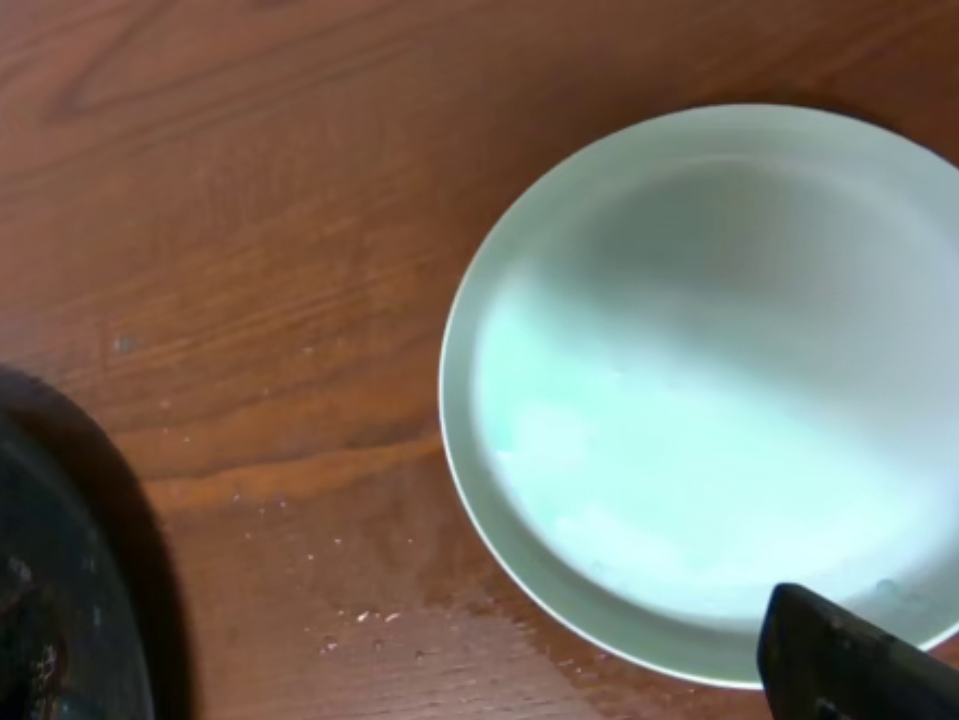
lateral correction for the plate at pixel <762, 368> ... right 12.3 centimetres
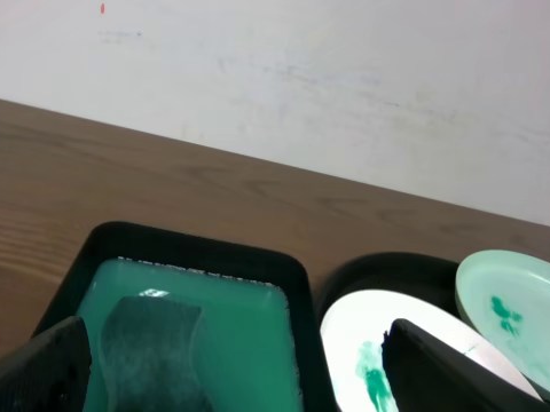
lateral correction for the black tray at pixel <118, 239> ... left 10.5 centimetres
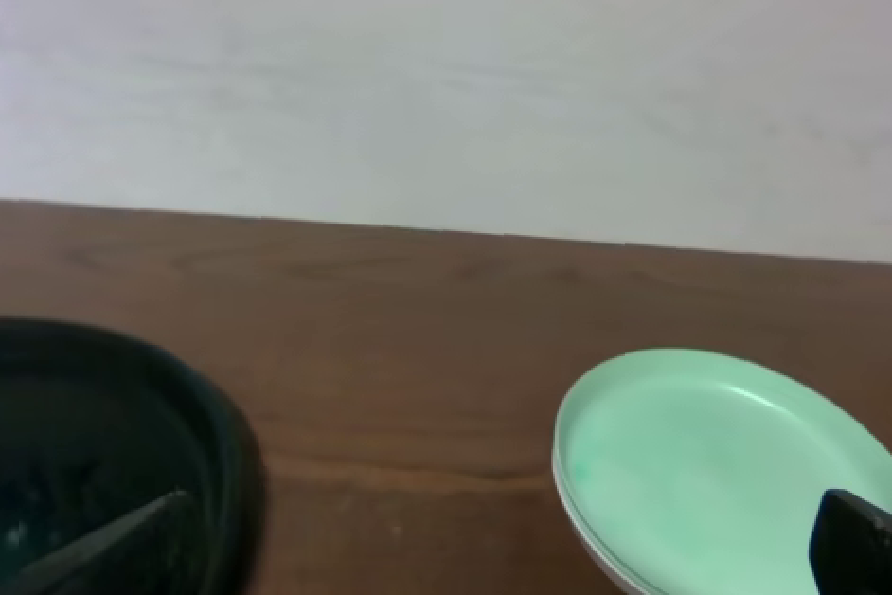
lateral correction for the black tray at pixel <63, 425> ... left 23.7 centimetres
